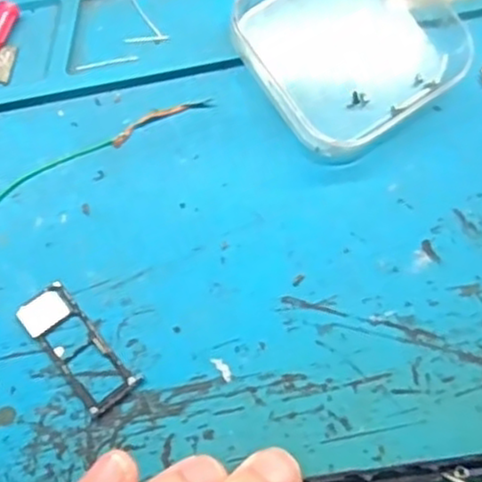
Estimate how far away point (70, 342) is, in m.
0.19
